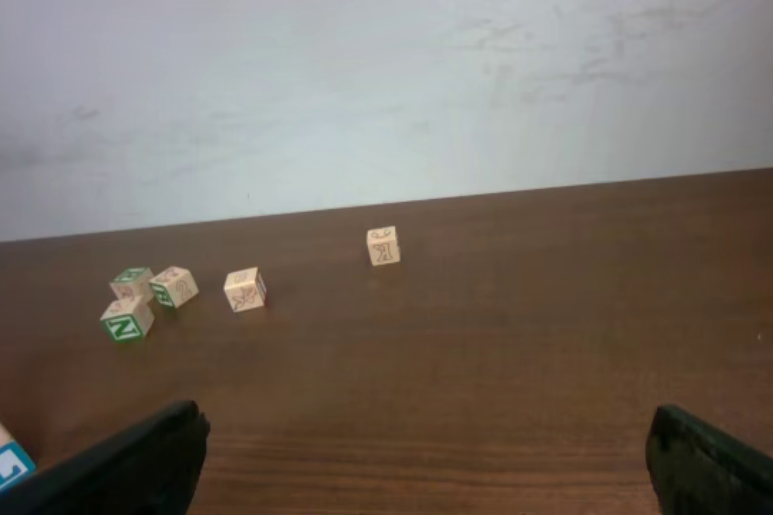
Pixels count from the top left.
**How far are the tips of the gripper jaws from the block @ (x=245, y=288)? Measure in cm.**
around 39.2 cm

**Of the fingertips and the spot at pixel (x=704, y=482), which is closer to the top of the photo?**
the fingertips

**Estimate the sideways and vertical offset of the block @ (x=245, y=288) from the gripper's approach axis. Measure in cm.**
17.4 cm to the left, 14.3 cm down

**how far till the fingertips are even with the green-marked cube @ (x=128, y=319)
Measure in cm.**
around 29.6 cm

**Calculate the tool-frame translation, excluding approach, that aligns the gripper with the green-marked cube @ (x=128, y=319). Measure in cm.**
28.1 cm to the left, 16.4 cm down

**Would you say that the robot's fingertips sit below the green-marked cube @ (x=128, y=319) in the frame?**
yes

